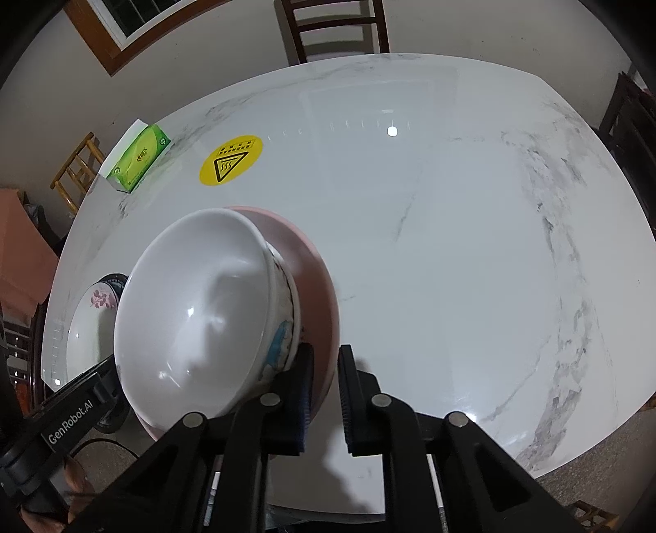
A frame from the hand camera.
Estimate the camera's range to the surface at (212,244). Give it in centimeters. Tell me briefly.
From the viewpoint of this photo, the surface at (212,244) is 13.8 centimeters away.

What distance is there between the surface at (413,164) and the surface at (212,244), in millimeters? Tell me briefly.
Straight-line distance, the surface at (413,164) to the surface at (212,244): 208 millimeters.

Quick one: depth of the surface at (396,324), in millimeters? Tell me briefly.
Seen from the camera, the surface at (396,324) lies at a depth of 179 millimeters.

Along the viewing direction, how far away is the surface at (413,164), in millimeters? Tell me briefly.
From the viewpoint of this photo, the surface at (413,164) is 228 millimeters away.

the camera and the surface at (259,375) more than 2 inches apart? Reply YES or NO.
YES

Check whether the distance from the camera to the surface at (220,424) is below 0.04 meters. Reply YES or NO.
NO

